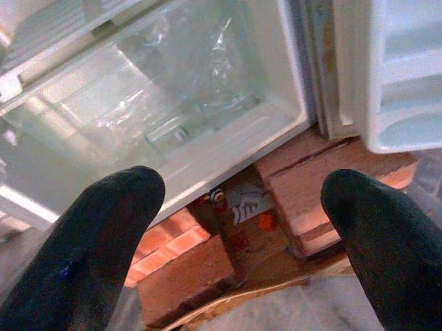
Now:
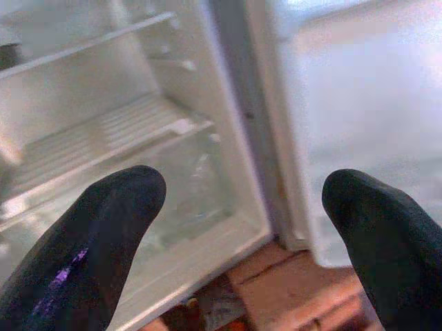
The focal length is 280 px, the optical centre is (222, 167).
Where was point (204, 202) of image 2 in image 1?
[229, 85]
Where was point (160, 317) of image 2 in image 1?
[185, 208]
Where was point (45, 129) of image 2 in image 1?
[32, 0]
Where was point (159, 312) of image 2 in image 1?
[182, 203]
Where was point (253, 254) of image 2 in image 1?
[285, 145]
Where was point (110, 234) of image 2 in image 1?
on the gripper
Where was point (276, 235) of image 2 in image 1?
[315, 122]
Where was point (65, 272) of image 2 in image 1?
on the gripper
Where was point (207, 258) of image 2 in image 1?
[234, 149]
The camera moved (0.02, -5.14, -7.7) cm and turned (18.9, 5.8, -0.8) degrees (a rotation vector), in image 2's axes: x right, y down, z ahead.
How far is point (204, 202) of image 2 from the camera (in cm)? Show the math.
In image 1: (229, 85)
Lens distortion: small
Corrected for the turn = (229, 85) rotated by (-18.9, -5.8, 0.8) degrees = (201, 179)
Parallax in y = 179 - 202 = -23 px
Pixels from centre = 179 - 167 = 12 px
Depth = (focal length × move down - pixels from centre × move ahead) / parallax = (280 × (-5.14) - 12 × (-7.7)) / (-23) = (-1439.2 - (-92.4)) / (-23) = -1346.8 / (-23) = 58.6 cm
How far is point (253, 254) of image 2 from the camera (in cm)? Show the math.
In image 1: (285, 145)
Lens distortion: small
Corrected for the turn = (285, 145) rotated by (-18.9, -5.8, 0.8) degrees = (257, 239)
Parallax in y = 239 - 254 = -15 px
Pixels from centre = 239 - 167 = 72 px
Depth = (focal length × move down - pixels from centre × move ahead) / parallax = (280 × (-5.14) - 72 × (-7.7)) / (-15) = (-1439.2 - (-554.4)) / (-15) = -884.8 / (-15) = 59.0 cm
